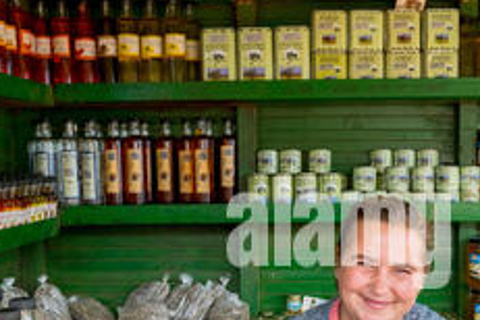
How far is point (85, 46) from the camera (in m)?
2.875
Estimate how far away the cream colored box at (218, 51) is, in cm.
283.0
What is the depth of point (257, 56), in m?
2.818
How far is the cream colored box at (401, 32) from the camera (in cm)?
277.9
